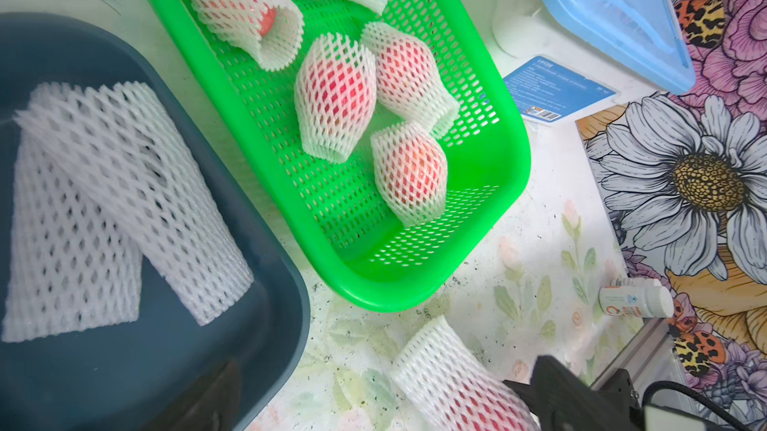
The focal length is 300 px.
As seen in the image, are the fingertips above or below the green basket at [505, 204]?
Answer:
Below
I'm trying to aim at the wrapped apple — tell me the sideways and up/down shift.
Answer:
0.055m right; 0.127m down
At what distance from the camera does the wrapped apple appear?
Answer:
About 0.213m
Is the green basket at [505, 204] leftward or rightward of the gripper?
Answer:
Right
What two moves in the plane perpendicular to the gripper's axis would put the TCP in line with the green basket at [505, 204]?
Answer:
0.107m right; 0.039m down
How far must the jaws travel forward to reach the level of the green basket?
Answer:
About 0.187m
